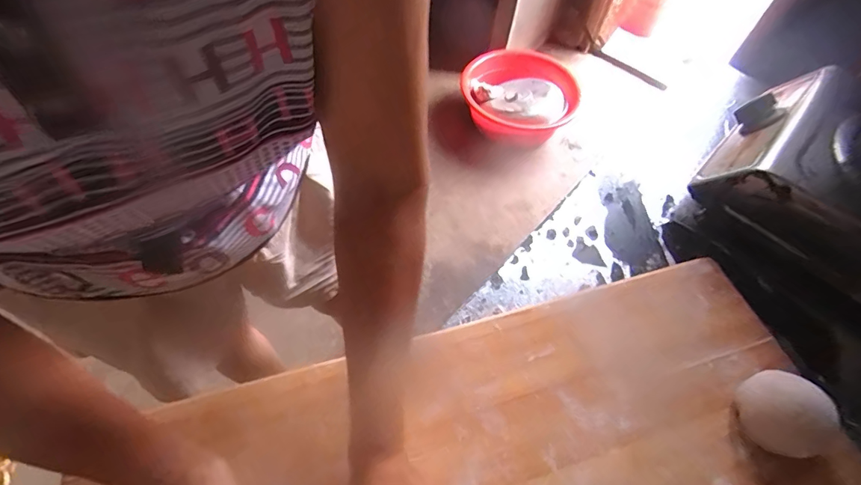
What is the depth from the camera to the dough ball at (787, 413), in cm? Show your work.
Edges: (737, 413), (838, 413)
Physical span across the line of sight ≈ 9.0 cm
Span in pixels = 838 - 737 = 101 px
Focal length ≈ 430 px
Depth = focal length × physical span / span in pixels = 430 × 9.0 / 101 = 38.3 cm
